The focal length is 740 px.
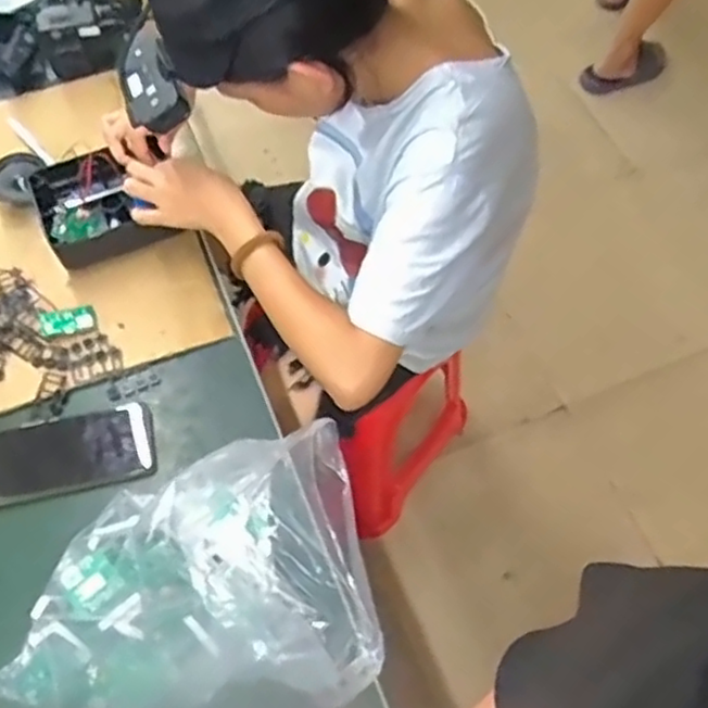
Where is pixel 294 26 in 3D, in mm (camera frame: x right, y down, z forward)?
(-52, -285, 648)

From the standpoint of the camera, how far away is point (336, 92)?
2.348 feet

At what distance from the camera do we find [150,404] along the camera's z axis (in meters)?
0.777

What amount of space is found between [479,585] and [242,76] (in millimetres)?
1071

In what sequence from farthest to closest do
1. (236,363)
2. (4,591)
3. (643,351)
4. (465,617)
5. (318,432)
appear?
(643,351), (465,617), (236,363), (4,591), (318,432)

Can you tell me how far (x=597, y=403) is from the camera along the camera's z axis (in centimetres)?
162.0

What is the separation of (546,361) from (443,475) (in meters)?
0.356

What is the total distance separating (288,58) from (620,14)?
6.813 ft

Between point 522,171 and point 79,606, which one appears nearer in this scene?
point 79,606

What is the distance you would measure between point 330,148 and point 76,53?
38.7 cm

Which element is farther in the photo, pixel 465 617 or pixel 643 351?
pixel 643 351

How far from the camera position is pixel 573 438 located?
1605 millimetres

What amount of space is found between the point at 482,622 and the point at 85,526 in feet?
3.020

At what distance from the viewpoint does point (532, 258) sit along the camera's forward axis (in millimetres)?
1624

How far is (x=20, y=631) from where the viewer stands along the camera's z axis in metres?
0.666

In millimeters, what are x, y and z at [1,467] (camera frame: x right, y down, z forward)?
(-352, 113, 744)

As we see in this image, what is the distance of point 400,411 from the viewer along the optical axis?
1.169 meters

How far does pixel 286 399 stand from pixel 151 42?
47.3cm

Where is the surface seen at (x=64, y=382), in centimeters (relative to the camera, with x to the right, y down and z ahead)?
(-30.3, 3.0, 78.0)

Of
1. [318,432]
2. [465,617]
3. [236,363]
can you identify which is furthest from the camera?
[465,617]

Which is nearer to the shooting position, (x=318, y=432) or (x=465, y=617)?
(x=318, y=432)

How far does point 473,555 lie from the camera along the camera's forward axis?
1440 mm

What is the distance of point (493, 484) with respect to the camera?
5.116 feet
